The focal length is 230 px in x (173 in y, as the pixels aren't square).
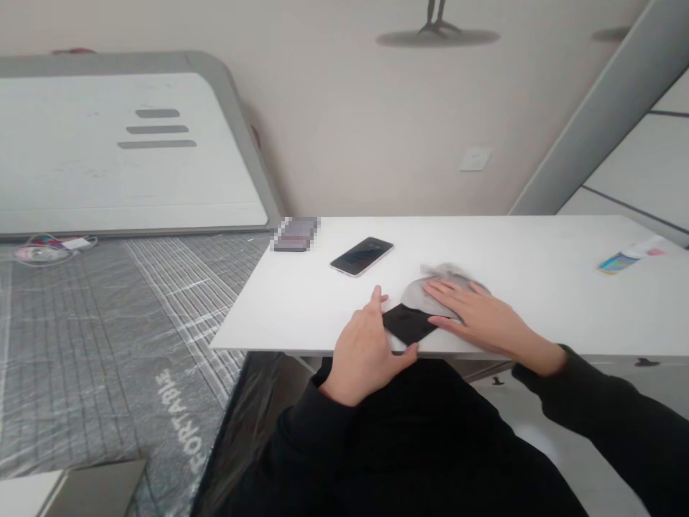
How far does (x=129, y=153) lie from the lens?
692 millimetres

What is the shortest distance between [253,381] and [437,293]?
468mm

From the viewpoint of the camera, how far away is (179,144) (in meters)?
0.66

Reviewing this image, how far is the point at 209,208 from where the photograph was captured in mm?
827

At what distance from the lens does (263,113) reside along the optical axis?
0.77 metres

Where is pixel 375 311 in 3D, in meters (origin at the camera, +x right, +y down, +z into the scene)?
(0.041, 0.091, 0.290)

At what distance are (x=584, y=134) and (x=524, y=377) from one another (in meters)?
0.96

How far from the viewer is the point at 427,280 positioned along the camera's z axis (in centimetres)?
39.6

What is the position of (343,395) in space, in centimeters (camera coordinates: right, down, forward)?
(0.0, 19.9, 24.6)

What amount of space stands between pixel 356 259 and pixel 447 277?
0.18m

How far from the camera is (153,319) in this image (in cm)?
60.8

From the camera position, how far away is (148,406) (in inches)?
17.25

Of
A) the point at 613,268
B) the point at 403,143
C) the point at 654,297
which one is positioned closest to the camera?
the point at 613,268

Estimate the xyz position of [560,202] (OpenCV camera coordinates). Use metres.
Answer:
(0.772, -0.265, 0.766)

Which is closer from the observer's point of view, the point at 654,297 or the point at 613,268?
the point at 613,268

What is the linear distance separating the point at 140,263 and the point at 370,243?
80.2cm

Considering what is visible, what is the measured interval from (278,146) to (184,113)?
28.2cm

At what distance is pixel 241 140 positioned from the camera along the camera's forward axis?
0.65 metres

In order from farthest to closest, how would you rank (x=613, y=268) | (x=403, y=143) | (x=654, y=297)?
1. (x=403, y=143)
2. (x=654, y=297)
3. (x=613, y=268)

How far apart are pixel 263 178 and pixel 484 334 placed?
0.79 metres

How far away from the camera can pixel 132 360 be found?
515 millimetres

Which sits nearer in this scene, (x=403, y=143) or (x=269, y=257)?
(x=269, y=257)
